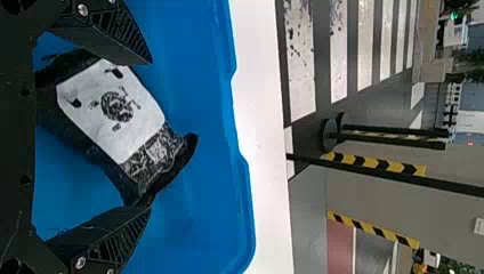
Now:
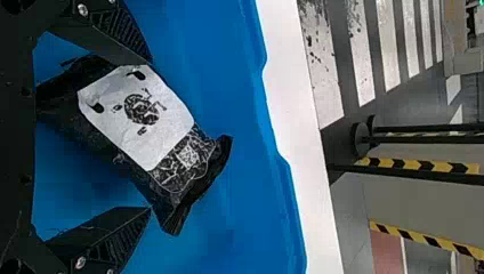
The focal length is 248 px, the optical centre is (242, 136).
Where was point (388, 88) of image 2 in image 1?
[360, 88]
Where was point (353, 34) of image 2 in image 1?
[333, 32]
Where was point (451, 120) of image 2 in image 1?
[411, 124]
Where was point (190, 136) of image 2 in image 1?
[160, 133]
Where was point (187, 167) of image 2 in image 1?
[155, 161]
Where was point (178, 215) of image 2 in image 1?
[143, 203]
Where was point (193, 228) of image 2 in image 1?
[155, 215]
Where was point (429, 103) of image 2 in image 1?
[395, 106]
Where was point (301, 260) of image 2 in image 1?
[250, 250]
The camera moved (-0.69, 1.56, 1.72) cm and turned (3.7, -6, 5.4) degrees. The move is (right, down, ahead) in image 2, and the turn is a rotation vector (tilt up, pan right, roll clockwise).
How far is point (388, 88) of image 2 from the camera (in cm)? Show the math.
In image 1: (360, 88)
Lens distortion: small
With the camera's turn undone = (360, 88) rotated by (-3.7, 6, -5.4) degrees = (387, 90)
Shift in y = 90 - 88 = 2 px, too small to triangulate
Depth by eye ≈ 281.0 cm
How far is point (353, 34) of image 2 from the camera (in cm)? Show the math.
In image 1: (333, 32)
Lens distortion: small
With the camera's turn undone = (333, 32) rotated by (-3.7, 6, -5.4) degrees = (351, 37)
Shift in y = 37 - 34 = 3 px, too small to triangulate
Depth by eye ≈ 219.2 cm
